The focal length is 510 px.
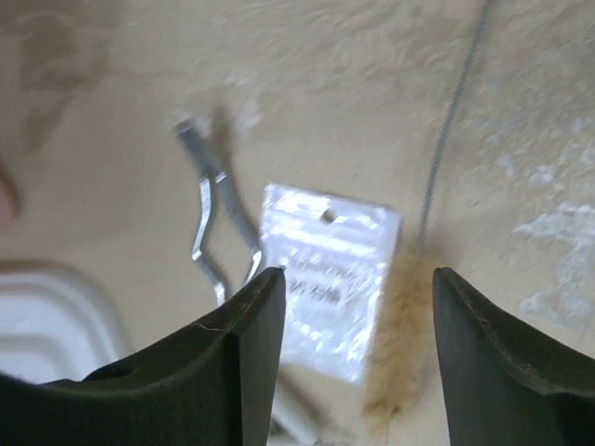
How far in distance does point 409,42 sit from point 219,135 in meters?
0.09

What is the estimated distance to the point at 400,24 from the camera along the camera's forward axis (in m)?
0.18

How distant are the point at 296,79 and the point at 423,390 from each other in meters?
0.15

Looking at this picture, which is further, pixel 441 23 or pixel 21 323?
pixel 21 323

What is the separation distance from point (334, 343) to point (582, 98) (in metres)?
0.15

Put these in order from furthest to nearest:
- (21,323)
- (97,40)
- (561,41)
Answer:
(21,323) > (97,40) > (561,41)

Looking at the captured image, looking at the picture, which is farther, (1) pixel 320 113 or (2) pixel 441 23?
(1) pixel 320 113

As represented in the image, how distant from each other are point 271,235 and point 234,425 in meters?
0.14

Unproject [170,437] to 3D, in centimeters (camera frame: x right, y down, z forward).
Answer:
(-1.5, 2.6, 6.2)

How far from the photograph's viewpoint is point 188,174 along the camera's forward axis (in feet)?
0.76

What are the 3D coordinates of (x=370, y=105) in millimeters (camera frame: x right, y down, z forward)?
(28, -45, 192)

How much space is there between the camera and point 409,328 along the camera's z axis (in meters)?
0.23

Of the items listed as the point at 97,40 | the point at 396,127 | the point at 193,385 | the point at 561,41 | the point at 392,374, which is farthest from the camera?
the point at 392,374

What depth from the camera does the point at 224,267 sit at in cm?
24.5

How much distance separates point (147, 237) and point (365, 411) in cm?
13.9

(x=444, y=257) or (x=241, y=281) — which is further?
(x=241, y=281)

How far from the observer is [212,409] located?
78 mm

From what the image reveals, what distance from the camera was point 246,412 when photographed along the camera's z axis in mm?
99

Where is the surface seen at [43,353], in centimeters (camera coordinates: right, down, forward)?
(-13.6, 7.1, 29.1)

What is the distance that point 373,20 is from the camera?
18.0 cm

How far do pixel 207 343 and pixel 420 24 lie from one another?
138 mm

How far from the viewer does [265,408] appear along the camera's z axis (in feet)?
0.39

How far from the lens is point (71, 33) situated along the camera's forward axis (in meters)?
0.22
